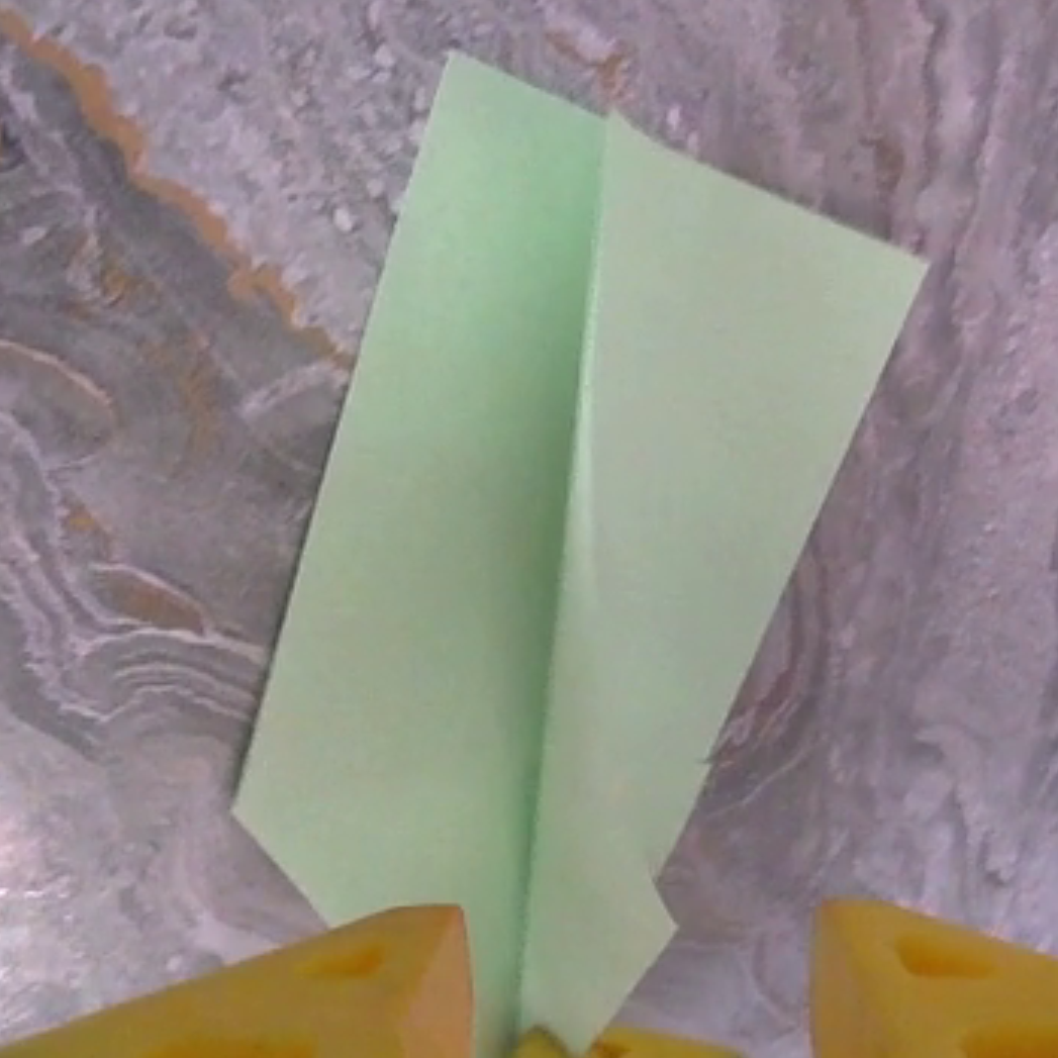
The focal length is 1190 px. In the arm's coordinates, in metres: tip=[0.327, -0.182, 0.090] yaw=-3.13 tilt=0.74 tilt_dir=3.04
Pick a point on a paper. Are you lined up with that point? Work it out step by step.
Paper: pixel (626, 350)
Where the gripper would land if it went straight down: (208, 583)
Offset right in the image ≈ 0.066 m
Offset up in the image ≈ 0.012 m
Image right, in the arm's axes = (cos(yaw), sin(yaw)) = (cos(-3.13), sin(-3.13)) = (-1.000, -0.012)
Image up, in the arm's axes = (-sin(yaw), cos(yaw)) = (0.012, -1.000)
Move = offset right * image right + offset up * image up = 0.066 * (-1.000, -0.012) + 0.012 * (0.012, -1.000) = (-0.066, -0.013) m
Target = tip + move = (0.327, -0.182) + (-0.066, -0.013) = (0.261, -0.195) m
Length of the move = sqrt((-0.066)^2 + (-0.013)^2) = 0.067 m
Lined up (within 0.02 m)? 0.067 >= 0.02, so no
